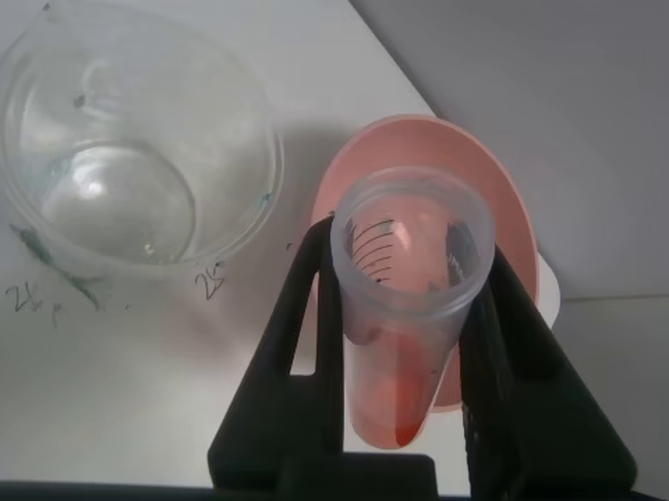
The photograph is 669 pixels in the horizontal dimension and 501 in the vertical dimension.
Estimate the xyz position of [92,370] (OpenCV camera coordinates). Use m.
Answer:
(-0.110, 0.055, 0.211)

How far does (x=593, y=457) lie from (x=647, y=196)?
28.8 cm

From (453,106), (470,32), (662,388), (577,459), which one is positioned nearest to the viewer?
(577,459)

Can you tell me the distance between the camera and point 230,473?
66mm

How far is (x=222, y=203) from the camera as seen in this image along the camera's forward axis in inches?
9.92

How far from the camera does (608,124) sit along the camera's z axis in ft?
0.878

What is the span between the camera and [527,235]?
266 millimetres

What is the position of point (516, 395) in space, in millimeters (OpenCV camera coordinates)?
(30, 24, 73)

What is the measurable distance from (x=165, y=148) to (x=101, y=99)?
3.6 centimetres

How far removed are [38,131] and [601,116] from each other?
1.000 feet

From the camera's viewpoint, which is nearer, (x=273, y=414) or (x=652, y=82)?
(x=273, y=414)

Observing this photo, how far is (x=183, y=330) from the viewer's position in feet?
0.765

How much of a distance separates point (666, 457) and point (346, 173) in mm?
526

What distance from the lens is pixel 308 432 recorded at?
70 mm

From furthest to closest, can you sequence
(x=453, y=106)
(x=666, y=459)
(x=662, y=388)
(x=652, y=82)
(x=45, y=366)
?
(x=666, y=459) → (x=662, y=388) → (x=453, y=106) → (x=652, y=82) → (x=45, y=366)

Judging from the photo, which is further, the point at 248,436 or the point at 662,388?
the point at 662,388

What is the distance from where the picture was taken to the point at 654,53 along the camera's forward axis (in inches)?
8.89

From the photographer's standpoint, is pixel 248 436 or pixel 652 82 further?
pixel 652 82

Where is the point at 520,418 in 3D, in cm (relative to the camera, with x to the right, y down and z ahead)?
(2.9, 2.6, 6.9)

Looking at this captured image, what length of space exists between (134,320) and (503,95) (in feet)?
0.858

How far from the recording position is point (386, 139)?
0.786ft

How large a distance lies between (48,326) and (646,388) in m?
0.501

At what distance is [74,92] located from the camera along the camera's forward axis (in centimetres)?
22.3
